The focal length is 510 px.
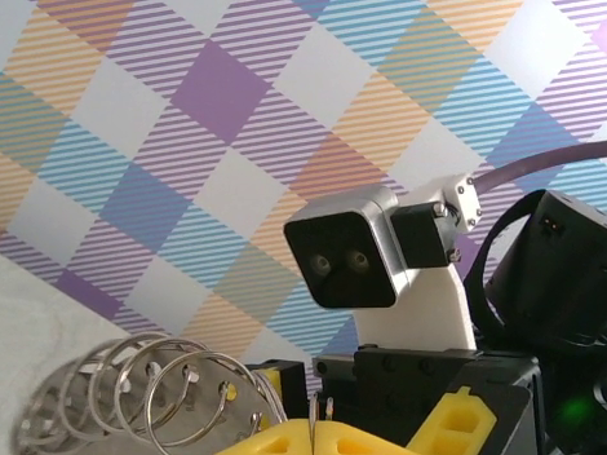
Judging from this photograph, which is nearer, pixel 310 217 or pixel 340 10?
pixel 310 217

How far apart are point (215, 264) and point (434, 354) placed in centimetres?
52.0

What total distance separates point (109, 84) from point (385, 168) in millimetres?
347

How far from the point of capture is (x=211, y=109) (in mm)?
619

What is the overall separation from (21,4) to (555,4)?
604 millimetres

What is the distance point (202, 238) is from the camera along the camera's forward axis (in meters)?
0.664

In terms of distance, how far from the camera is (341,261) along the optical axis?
0.187m

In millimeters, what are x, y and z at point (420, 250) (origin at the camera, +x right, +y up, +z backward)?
(42, -8, -181)

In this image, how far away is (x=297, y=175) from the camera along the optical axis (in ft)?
2.102

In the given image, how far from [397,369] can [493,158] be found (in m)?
0.508

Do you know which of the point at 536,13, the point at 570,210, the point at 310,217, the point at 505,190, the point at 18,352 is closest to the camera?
the point at 310,217

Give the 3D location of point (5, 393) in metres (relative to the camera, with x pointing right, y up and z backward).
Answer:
(-0.263, -0.147, -0.440)

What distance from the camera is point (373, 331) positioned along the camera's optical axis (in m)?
0.210

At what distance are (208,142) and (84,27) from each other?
0.187m

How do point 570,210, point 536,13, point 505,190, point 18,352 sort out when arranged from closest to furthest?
point 570,210, point 18,352, point 536,13, point 505,190

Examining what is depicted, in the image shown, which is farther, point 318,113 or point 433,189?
point 318,113

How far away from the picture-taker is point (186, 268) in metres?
0.675

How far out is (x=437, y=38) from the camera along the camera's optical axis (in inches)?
23.35

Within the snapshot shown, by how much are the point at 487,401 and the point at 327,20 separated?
530mm

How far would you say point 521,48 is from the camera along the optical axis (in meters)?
0.596

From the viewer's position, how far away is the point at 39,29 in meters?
0.593

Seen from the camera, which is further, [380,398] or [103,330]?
[103,330]

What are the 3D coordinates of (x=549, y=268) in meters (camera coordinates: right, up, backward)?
(0.107, -0.018, -0.218)
